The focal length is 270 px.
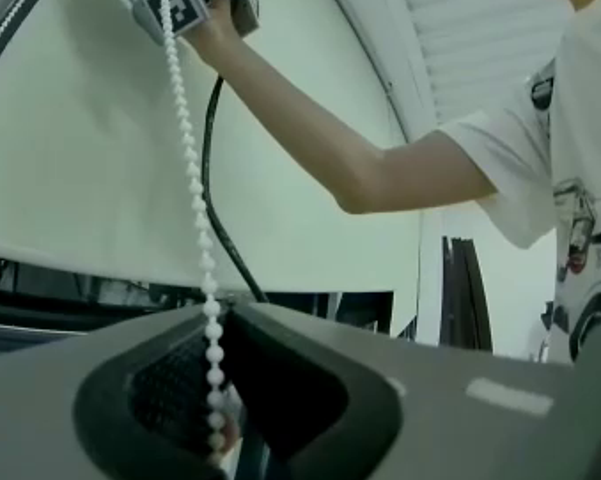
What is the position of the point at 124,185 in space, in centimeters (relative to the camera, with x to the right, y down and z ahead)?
(-19.6, -5.6, 25.4)

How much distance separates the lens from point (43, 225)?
0.592 feet

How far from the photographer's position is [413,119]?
2201 mm

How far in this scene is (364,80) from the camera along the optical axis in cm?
125.8

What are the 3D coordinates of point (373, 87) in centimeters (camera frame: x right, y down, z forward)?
(46.1, -85.7, 141.2)

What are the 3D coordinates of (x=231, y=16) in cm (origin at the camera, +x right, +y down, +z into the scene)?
(-7.2, -27.0, 24.5)

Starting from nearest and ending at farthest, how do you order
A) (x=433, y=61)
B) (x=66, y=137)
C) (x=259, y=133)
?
(x=66, y=137), (x=259, y=133), (x=433, y=61)

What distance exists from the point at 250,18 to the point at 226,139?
0.19 m

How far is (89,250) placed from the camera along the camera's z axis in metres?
0.22

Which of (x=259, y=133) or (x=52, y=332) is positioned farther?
(x=259, y=133)

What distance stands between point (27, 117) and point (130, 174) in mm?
129

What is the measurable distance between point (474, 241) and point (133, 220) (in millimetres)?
3649

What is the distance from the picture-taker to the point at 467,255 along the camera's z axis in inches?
121.44

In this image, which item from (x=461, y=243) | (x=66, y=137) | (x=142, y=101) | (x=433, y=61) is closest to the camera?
(x=66, y=137)

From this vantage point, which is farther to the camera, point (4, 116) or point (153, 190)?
point (153, 190)

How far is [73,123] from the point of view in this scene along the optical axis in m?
0.19

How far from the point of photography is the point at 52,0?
13.4 centimetres

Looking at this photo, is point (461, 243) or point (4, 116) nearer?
point (4, 116)

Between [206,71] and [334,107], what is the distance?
23.35 inches

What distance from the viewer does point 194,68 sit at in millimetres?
327

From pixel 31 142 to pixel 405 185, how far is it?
414 mm

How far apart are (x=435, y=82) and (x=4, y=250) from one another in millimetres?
2663

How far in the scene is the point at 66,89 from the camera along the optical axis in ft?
0.58
